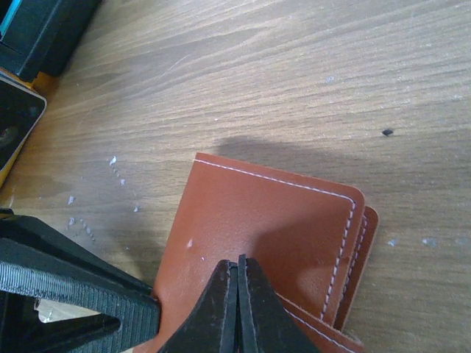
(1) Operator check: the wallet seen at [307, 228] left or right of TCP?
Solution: right
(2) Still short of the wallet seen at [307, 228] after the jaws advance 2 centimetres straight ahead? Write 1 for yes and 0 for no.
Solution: 0
